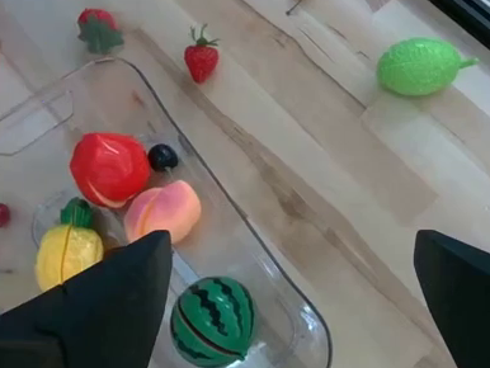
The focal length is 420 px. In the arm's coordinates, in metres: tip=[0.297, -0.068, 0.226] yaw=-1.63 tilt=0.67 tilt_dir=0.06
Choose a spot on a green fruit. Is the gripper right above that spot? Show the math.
Green fruit: at (422, 64)
Going straight down, the gripper lands at: (304, 289)
Gap right in the image ≈ 0.101 m
Gap up in the image ≈ 0.177 m
Image right, in the arm's axes = (cos(yaw), sin(yaw)) = (cos(-1.63), sin(-1.63)) = (-0.059, -0.998)
Image up, in the arm's axes = (-sin(yaw), cos(yaw)) = (0.998, -0.059)
Move = gap right × image right + gap up × image up = 0.101 × (-0.059, -0.998) + 0.177 × (0.998, -0.059) = (0.171, -0.111) m
Goal = tip + move = (0.297, -0.068) + (0.171, -0.111) = (0.468, -0.179) m
Distance to move = √(0.171² + (-0.111)²) = 0.204 m
Lined up (within 0.02 m)? 0.204 ≥ 0.02, so no
